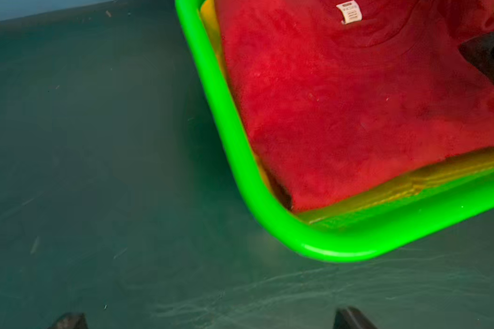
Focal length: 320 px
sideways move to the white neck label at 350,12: right: 5.2 inches
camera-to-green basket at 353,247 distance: 7.4 inches
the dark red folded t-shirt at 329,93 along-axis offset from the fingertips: 7.4 inches
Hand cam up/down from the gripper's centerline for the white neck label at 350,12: up
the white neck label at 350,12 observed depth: 12.1 inches
